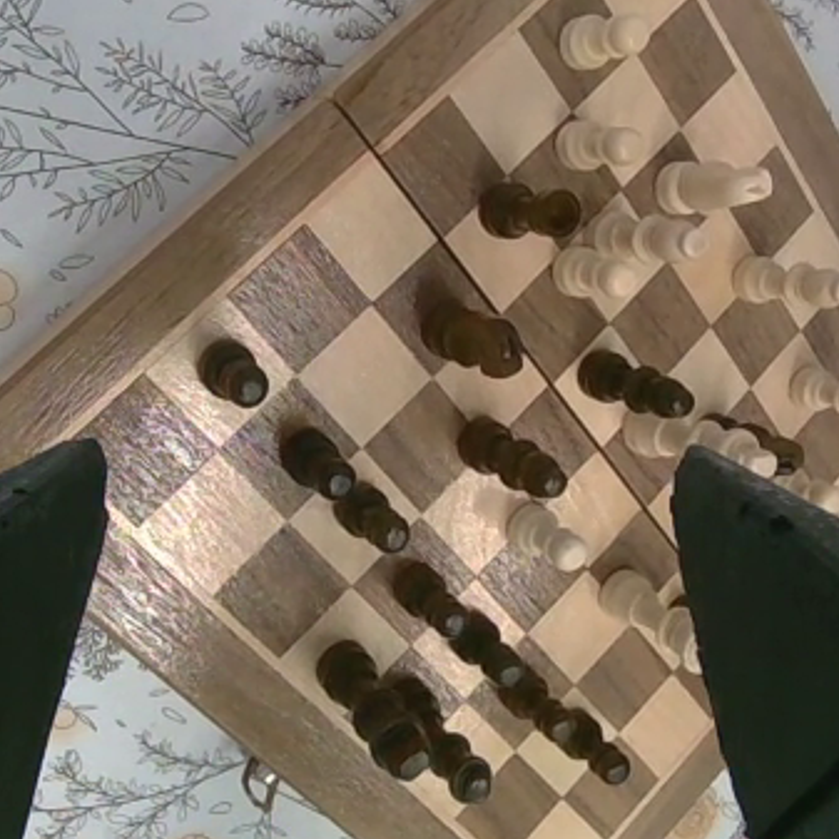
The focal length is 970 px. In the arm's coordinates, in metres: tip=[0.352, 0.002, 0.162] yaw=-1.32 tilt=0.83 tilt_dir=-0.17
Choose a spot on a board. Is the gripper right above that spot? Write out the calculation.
Board: pixel (317, 255)
Where the gripper would land: (202, 357)
Gap right in the picture ≈ 0.034 m
Gap up in the picture ≈ 0.026 m
Picture right, in the arm's axes = (cos(yaw), sin(yaw)) = (cos(-1.32), sin(-1.32)) = (0.248, -0.969)
Picture up, in the arm's axes = (-sin(yaw), cos(yaw)) = (0.969, 0.248)
Move = gap right × picture right + gap up × picture up = 0.034 × (0.248, -0.969) + 0.026 × (0.969, 0.248) = (0.034, -0.026) m
Goal = tip + move = (0.352, 0.002) + (0.034, -0.026) = (0.386, -0.024) m
Length of the move = √(0.034² + (-0.026)²) = 0.043 m
Lined up (within 0.02 m)? 0.043 ≥ 0.02, so no
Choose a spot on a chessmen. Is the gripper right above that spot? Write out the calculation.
Chessmen: pixel (486, 446)
Where the gripper would land: (202, 357)
Gap right in the picture ≈ 0.085 m
Gap up in the picture ≈ -0.031 m
Picture right, in the arm's axes = (cos(yaw), sin(yaw)) = (cos(-1.32), sin(-1.32)) = (0.248, -0.969)
Picture up, in the arm's axes = (-sin(yaw), cos(yaw)) = (0.969, 0.248)
Move = gap right × picture right + gap up × picture up = 0.085 × (0.248, -0.969) + (-0.031) × (0.969, 0.248) = (-0.009, -0.090) m
Goal = tip + move = (0.352, 0.002) + (-0.009, -0.090) = (0.343, -0.088) m
Length of the move = √((-0.009)² + (-0.090)²) = 0.090 m
Lined up (within 0.02 m)? 0.090 ≥ 0.02, so no
